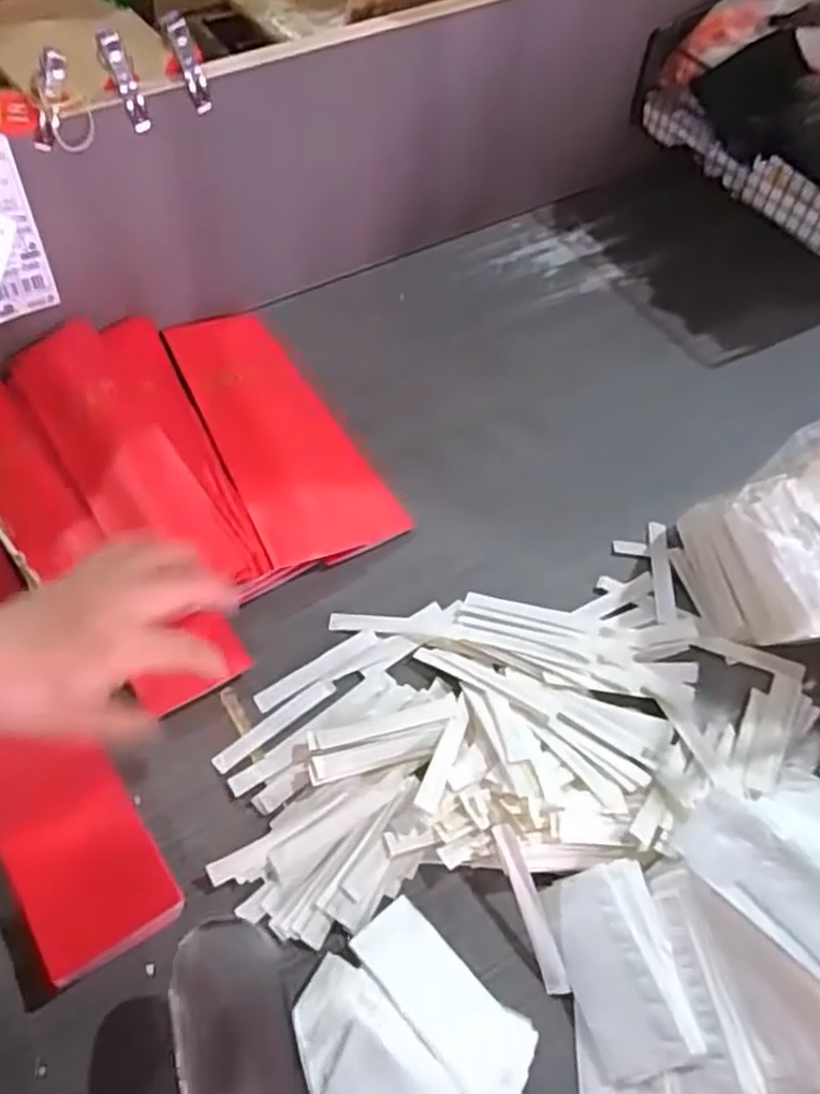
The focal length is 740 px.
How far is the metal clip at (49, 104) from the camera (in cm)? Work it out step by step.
Opposite edges: (51, 47), (46, 148)
Actual size: about 6.7 cm
Size in the image = sqrt((51 - 46)^2 + (148 - 47)^2) = 101 px
Depth = focal length * actual size / size in the image = 740 * 6.7 / 101 = 49.1 cm
